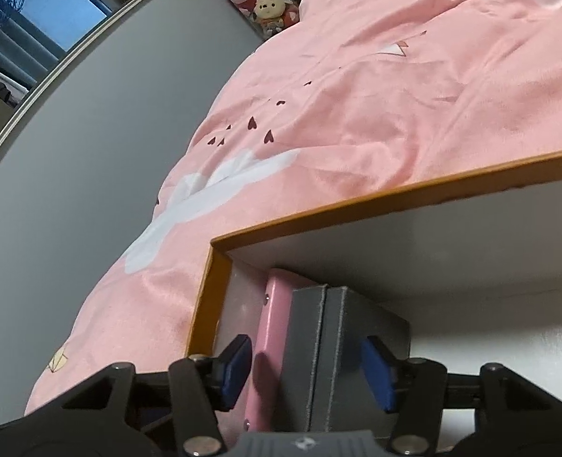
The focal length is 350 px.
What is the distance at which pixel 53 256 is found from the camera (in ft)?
3.135

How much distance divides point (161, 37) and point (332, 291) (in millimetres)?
1524

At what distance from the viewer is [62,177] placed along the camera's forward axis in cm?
99.8

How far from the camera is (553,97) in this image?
16.3cm

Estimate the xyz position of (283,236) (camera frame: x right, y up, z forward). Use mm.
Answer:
(1, -3, 156)

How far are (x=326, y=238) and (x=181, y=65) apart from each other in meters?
1.488

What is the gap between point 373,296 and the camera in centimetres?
20.6

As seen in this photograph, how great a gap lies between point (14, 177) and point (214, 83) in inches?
37.61

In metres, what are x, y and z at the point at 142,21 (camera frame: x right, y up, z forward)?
(-0.593, 0.884, 1.232)

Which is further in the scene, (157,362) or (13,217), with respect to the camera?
(13,217)

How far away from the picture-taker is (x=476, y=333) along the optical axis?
169mm

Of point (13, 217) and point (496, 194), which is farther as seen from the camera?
point (13, 217)

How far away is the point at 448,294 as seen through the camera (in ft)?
0.601

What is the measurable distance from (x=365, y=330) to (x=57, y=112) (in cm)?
123.5

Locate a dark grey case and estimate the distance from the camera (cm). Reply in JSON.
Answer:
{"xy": [336, 356], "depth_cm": 14.6}

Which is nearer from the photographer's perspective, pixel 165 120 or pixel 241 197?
pixel 241 197

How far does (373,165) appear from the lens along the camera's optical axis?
0.904 ft

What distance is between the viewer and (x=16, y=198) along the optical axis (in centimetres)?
87.6

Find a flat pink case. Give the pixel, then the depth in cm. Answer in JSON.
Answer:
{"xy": [268, 347], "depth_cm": 16.8}
